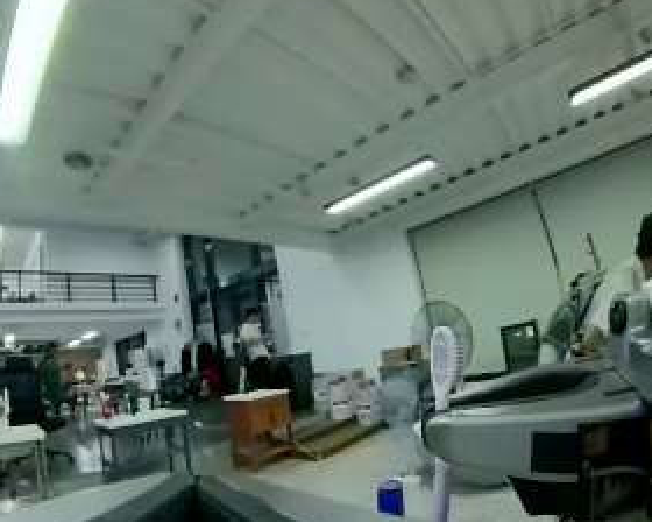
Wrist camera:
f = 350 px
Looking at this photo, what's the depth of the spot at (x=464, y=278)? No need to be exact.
Approx. 508 cm.
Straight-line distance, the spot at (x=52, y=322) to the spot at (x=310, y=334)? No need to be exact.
Approx. 389 cm.
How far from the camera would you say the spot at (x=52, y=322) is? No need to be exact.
Approx. 377 cm.
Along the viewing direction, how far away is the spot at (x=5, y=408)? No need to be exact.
Approx. 164 cm.
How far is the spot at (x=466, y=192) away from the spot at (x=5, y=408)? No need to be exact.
Approx. 558 cm.
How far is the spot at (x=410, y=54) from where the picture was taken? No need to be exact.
Approx. 237 cm.
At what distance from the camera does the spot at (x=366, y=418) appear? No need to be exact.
Approx. 455 cm.
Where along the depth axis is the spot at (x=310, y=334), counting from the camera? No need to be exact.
Approx. 547 cm.
